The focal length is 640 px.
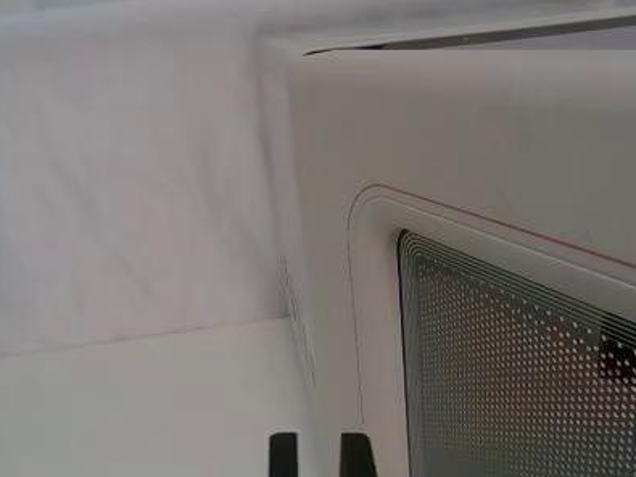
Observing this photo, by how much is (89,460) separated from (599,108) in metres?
0.409

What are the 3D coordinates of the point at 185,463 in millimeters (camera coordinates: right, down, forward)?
(-88, 149, 421)

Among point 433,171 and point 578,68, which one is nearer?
point 578,68

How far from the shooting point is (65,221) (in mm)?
548

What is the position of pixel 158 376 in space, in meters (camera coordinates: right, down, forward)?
(-0.132, 0.114, 0.524)

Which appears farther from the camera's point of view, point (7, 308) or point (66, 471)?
point (7, 308)

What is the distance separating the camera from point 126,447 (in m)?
0.441

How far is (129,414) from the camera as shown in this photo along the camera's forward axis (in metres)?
0.476

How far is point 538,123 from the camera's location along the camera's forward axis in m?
0.146

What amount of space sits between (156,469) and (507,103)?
357 mm

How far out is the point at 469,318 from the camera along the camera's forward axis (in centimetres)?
19.8

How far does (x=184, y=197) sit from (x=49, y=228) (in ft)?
0.399

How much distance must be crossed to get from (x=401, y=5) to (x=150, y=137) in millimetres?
235

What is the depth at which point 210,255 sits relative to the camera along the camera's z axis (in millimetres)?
578

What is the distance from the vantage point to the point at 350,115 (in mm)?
221

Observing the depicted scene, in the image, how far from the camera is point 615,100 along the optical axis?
0.418 ft

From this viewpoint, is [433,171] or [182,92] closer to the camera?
[433,171]

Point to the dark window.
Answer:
(567, 377)
